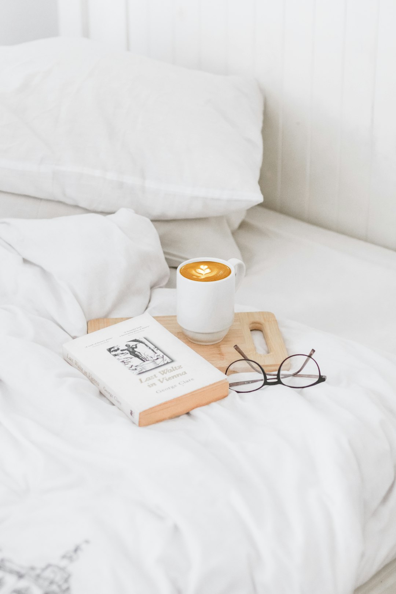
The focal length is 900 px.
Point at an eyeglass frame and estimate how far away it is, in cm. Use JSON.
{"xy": [277, 374], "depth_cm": 112.2}
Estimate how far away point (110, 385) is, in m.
1.079
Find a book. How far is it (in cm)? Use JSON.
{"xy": [146, 370], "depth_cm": 110.3}
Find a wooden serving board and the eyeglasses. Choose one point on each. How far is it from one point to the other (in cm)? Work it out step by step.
Wooden serving board: pixel (228, 341), depth ≈ 121.4 cm
Eyeglasses: pixel (283, 375), depth ≈ 113.3 cm
Offset across the image ≈ 7.7 cm
Depth offset = 121.4 - 113.3 = 8.1 cm
Total distance = √(offset across the image² + depth offset²) = √(7.7² + 8.1²) = 11.2 cm
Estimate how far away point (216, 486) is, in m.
0.947
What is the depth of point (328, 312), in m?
1.381
